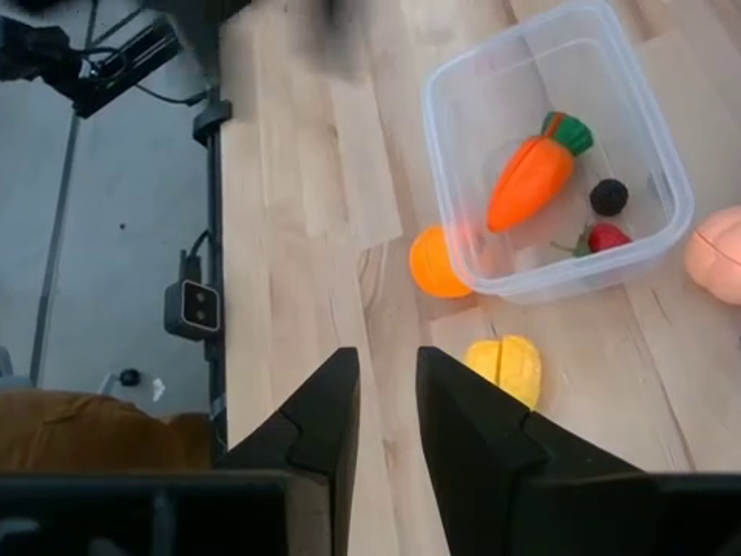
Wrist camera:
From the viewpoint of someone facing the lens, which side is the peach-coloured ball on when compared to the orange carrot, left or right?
Left.
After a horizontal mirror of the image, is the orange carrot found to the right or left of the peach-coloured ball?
Right.
